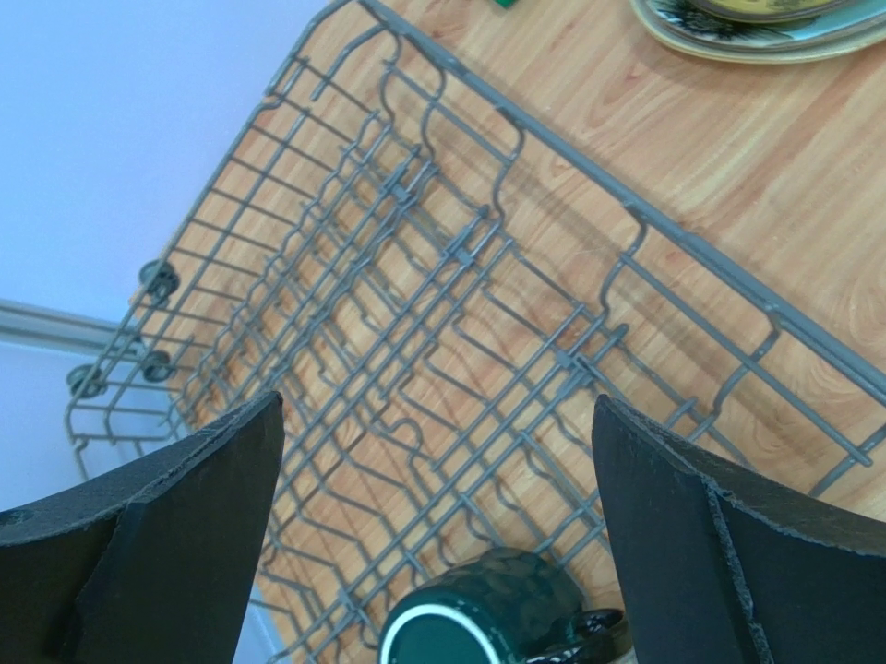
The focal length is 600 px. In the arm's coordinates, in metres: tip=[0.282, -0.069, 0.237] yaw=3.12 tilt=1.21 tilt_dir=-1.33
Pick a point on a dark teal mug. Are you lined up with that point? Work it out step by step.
Dark teal mug: pixel (495, 614)
Spot straight below the gripper: (672, 459)
Error right in the image ≈ -0.063 m
Error up in the image ≈ -0.073 m
Image right, in the arm's axes = (cos(yaw), sin(yaw)) = (cos(3.12), sin(3.12)) = (-1.000, 0.022)
Image up, in the arm's axes = (-sin(yaw), cos(yaw)) = (-0.022, -1.000)
Move = error right × image right + error up × image up = -0.063 × (-1.000, 0.022) + (-0.073) × (-0.022, -1.000) = (0.065, 0.072) m
New position = tip + move = (0.282, -0.069) + (0.065, 0.072) = (0.347, 0.003) m
Length of the move = √(0.065² + 0.072²) = 0.097 m
Lined up (within 0.02 m)? 0.097 ≥ 0.02, so no
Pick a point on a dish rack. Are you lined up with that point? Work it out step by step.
Dish rack: pixel (413, 273)
Spot straight below the gripper: (672, 459)
Error right in the image ≈ -0.175 m
Error up in the image ≈ 0.142 m
Image right, in the arm's axes = (cos(yaw), sin(yaw)) = (cos(3.12), sin(3.12)) = (-1.000, 0.022)
Image up, in the arm's axes = (-sin(yaw), cos(yaw)) = (-0.022, -1.000)
Move = error right × image right + error up × image up = -0.175 × (-1.000, 0.022) + 0.142 × (-0.022, -1.000) = (0.172, -0.146) m
New position = tip + move = (0.282, -0.069) + (0.172, -0.146) = (0.454, -0.215) m
Length of the move = √(0.172² + (-0.146)²) = 0.226 m
Lined up (within 0.02 m)? 0.226 ≥ 0.02, so no
